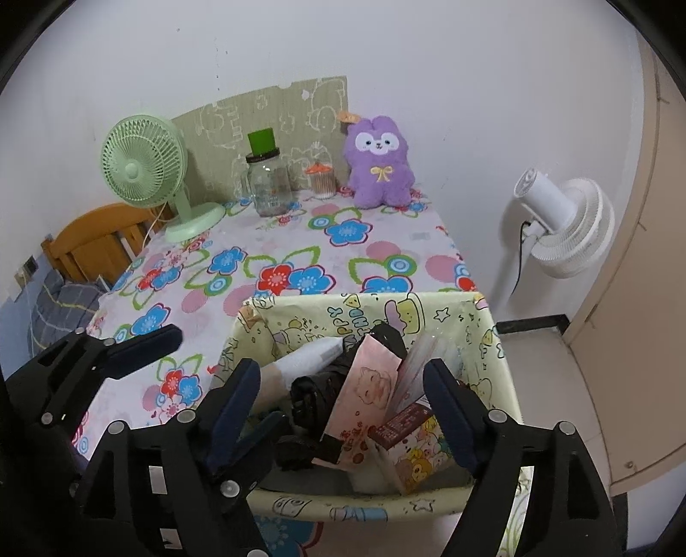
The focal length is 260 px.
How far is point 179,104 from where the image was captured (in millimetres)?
447

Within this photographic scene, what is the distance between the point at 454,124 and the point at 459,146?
6.1cm

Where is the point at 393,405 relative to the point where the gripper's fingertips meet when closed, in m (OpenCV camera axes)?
(0.036, 0.043, 0.044)

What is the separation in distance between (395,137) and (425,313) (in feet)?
1.46

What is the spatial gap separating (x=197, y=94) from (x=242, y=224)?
378 mm

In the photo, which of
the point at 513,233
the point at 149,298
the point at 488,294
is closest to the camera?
the point at 149,298

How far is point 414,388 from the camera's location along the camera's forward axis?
172 mm

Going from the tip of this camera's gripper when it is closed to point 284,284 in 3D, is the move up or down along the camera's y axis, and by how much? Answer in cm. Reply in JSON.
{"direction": "up", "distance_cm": 4.9}

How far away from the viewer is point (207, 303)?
1.183 ft

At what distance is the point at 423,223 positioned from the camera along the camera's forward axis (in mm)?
459

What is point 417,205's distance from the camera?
1.690 ft

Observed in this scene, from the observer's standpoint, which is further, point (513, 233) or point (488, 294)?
point (488, 294)

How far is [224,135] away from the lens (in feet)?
1.73

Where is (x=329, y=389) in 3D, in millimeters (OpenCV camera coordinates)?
(-8, 63, 164)

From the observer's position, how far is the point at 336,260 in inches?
15.71

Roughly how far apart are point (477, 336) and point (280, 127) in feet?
1.98

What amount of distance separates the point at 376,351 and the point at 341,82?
57.8cm

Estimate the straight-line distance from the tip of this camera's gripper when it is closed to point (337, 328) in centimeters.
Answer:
8.6

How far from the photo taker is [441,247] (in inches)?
15.76

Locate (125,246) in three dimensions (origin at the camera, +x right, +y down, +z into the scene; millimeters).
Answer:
(-801, -176, 730)

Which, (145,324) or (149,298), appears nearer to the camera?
(145,324)

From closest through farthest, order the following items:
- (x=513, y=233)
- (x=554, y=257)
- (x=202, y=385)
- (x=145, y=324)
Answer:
(x=202, y=385)
(x=145, y=324)
(x=554, y=257)
(x=513, y=233)

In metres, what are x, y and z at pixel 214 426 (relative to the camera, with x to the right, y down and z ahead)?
(-0.038, 0.040, 0.066)

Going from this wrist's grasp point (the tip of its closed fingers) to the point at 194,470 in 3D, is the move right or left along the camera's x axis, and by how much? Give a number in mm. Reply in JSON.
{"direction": "left", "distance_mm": 38}

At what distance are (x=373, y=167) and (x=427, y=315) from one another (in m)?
0.38

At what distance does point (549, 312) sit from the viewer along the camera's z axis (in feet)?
3.22

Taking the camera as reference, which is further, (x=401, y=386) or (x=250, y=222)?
(x=250, y=222)
